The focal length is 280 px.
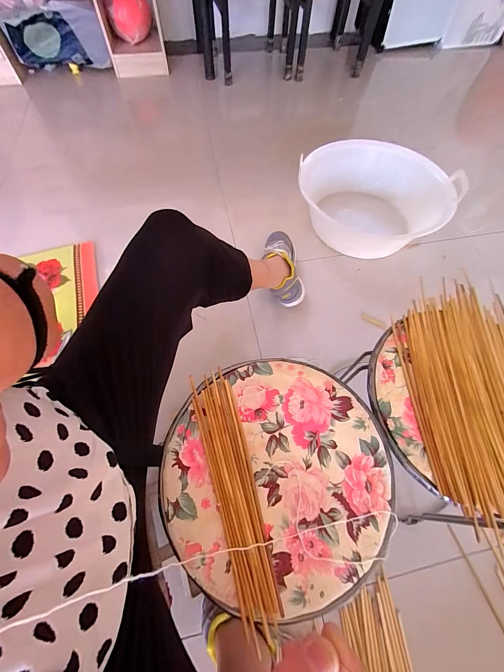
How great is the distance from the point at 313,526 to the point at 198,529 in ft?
0.43

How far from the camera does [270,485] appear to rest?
1.129 ft

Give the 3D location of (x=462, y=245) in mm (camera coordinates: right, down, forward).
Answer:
(700, -302, 935)

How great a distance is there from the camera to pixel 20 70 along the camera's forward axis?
1.40 metres

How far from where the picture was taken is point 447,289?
47.3 centimetres

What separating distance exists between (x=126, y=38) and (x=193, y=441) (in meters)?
2.04

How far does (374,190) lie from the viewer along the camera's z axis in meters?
1.04

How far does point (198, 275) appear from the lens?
0.54 m

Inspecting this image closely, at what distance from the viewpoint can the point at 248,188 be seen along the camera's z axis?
6.324ft

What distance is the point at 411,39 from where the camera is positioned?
1.68 meters

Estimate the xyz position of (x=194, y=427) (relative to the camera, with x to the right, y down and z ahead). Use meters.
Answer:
(-0.075, 0.119, 0.374)

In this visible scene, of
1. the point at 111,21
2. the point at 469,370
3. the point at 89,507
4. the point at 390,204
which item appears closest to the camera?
the point at 89,507

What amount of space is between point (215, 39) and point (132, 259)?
83.85 inches

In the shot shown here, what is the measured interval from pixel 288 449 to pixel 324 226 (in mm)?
735

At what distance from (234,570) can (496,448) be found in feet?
1.15

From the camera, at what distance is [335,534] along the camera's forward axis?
0.32m

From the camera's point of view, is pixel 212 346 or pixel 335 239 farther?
pixel 335 239

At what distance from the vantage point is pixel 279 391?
1.292ft

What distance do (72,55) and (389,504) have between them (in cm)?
222.5

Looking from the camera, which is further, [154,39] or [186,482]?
[154,39]

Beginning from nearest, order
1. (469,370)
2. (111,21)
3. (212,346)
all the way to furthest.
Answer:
1. (469,370)
2. (212,346)
3. (111,21)

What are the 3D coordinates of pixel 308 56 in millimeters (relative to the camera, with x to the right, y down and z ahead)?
(394, -1964, 1958)
